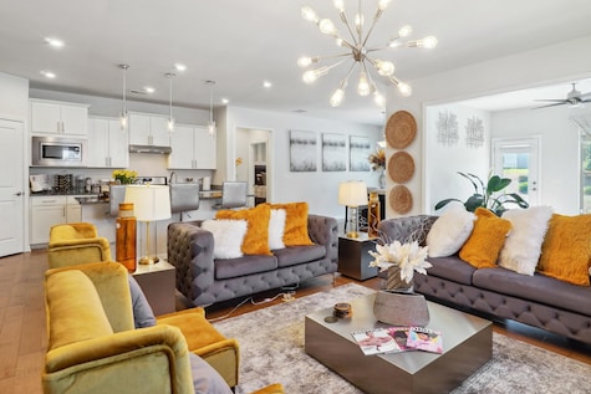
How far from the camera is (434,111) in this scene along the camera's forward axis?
16.6ft

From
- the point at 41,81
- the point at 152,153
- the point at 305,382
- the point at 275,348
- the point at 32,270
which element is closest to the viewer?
the point at 305,382

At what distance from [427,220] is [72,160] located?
5809 millimetres

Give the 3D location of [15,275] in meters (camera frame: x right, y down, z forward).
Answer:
(-3.33, 0.93, 4.65)

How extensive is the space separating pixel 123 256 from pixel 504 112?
22.5 feet

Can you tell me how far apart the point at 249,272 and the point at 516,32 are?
356cm

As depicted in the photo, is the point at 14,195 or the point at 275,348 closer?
the point at 275,348

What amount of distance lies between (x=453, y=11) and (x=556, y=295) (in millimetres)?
2446

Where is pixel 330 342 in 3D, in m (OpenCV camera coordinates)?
(0.23, 0.91, 2.23)

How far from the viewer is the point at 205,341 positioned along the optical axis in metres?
1.83

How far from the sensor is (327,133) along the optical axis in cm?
897

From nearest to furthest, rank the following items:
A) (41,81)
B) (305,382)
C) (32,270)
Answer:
(305,382)
(32,270)
(41,81)

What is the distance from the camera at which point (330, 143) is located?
355 inches

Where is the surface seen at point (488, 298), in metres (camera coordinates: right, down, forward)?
(1.61, 0.84, 2.83)

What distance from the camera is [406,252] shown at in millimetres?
2167

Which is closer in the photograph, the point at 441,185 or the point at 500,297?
the point at 500,297

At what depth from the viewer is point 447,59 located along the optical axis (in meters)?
4.16

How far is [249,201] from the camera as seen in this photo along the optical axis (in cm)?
828

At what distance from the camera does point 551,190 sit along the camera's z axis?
598 cm

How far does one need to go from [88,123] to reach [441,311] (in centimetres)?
650

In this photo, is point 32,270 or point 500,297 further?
point 32,270

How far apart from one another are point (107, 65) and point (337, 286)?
410cm

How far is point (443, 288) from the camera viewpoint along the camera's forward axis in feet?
10.4
